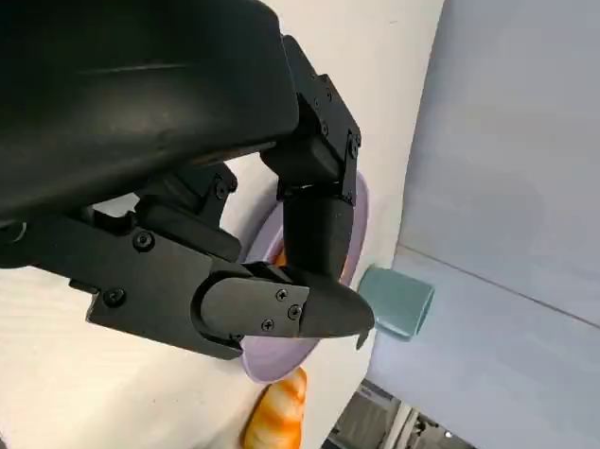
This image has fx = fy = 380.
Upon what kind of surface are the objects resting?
The objects are resting on a white, flat surface.
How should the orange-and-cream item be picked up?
Gently, by its sides, without squeezing.
Roughly how far is the spot at column 429, row 147 from the plate at column 272, row 361 in the actual scene? Report lengths in metres.
0.363 m
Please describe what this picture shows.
A black robotic gripper extends over a pale surface that holds a purple oval dish, a teal cup-like object and an orange-and-cream item resembling a pastry.
